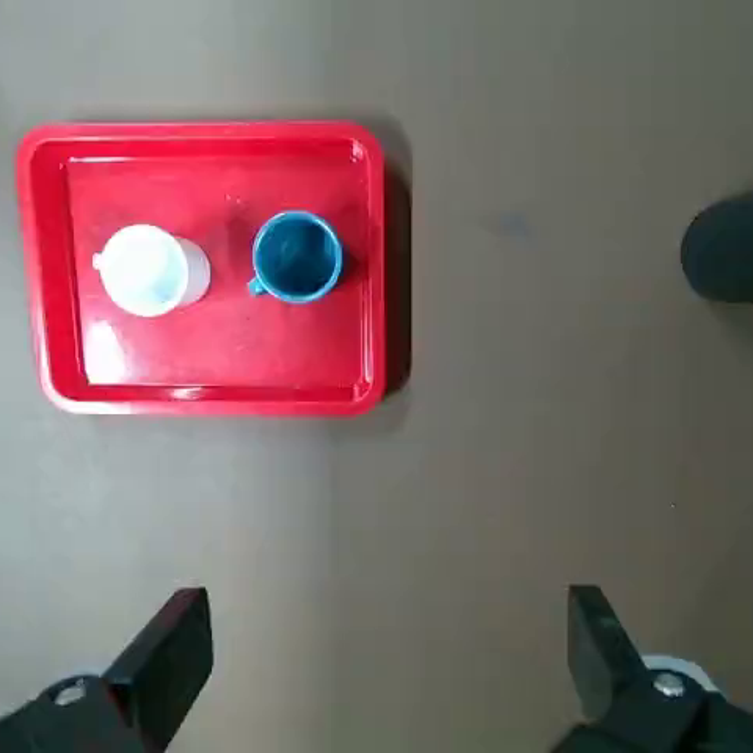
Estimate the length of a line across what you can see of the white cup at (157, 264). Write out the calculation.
True size ≈ 8.7 cm
Edges: (106, 291), (197, 245)
Size in the image = √((197 - 106)² + (291 - 245)²) = 102 px
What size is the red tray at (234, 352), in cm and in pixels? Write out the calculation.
True size ≈ 33.0 cm
Edges: (27, 269), (383, 269)
Size in the image = 383 - 27 = 356 px
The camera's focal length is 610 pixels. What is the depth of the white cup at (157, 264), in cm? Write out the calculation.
Depth = focal length · true size / size in the image = 610 · 8.7 / 102 = 52.0 cm
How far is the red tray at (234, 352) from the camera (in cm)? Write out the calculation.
Depth = focal length · true size / size in the image = 610 · 33.0 / 356 = 56.5 cm
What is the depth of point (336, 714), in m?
0.659
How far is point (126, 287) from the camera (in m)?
0.529
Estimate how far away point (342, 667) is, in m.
0.649
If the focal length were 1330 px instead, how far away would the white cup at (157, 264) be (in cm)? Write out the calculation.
Depth = focal length · true size / size in the image = 1330 · 8.7 / 102 = 113.4 cm
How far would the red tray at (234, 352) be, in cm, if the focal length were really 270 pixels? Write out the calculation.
Depth = focal length · true size / size in the image = 270 · 33.0 / 356 = 25.0 cm
